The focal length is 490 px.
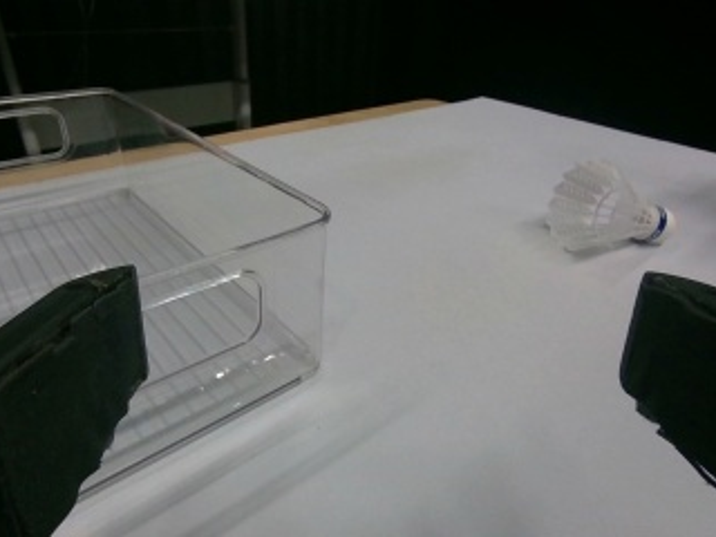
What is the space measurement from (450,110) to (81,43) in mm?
1206

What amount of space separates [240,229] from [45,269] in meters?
0.129

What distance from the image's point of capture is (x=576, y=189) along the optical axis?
333 mm

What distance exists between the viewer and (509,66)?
1.126 m

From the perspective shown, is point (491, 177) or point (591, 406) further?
point (491, 177)

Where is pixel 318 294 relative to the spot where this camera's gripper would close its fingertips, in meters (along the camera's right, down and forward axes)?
(-0.021, 0.003, 0.080)

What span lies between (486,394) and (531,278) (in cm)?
11.2

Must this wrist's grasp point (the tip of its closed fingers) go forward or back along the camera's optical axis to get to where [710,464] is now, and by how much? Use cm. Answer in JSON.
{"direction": "back", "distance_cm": 4.0}

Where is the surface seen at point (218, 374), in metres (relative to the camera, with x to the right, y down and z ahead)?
(-0.052, 0.039, 0.177)

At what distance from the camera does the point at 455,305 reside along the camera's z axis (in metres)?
0.273

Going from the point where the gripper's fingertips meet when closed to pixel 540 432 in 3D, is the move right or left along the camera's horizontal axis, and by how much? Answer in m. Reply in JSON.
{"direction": "right", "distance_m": 0.069}

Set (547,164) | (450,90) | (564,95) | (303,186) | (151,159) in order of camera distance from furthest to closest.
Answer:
(450,90)
(564,95)
(547,164)
(303,186)
(151,159)

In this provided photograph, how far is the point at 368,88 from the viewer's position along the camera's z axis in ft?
5.413

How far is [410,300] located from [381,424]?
0.297 feet

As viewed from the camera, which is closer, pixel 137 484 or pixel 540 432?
pixel 137 484

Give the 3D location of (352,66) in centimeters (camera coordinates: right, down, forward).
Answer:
(-1.9, -66.5, 159.5)

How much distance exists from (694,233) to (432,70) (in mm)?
1206

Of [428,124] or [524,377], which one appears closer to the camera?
[524,377]

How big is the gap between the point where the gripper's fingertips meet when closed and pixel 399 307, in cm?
15.5

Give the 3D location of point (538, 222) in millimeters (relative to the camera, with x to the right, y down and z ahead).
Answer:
(136, -35, 373)

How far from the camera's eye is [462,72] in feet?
4.278

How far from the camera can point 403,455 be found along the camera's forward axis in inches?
7.32

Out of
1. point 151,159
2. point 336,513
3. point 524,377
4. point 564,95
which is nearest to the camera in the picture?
point 336,513

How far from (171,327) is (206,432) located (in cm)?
7.2

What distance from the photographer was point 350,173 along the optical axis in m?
0.437

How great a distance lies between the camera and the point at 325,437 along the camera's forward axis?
190mm

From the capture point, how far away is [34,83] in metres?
1.340
